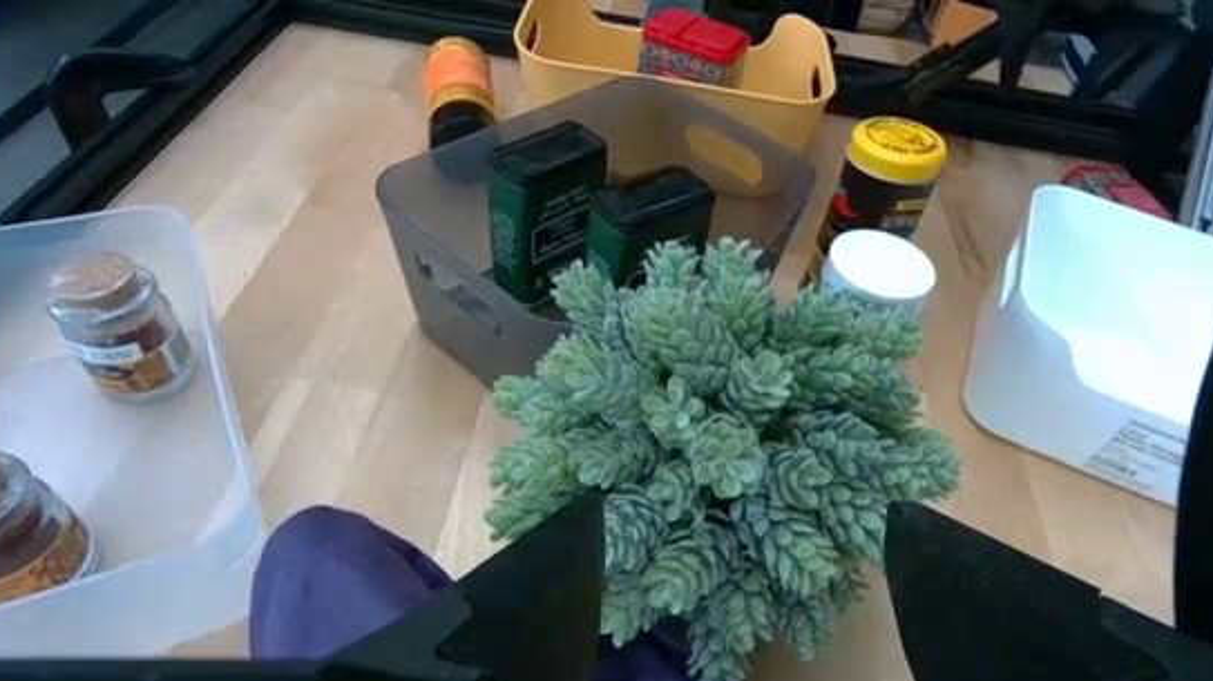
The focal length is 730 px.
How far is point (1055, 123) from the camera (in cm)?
62.4
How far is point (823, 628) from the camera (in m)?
0.232
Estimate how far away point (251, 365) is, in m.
0.356
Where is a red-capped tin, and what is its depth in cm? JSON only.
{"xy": [691, 36], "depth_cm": 46.9}
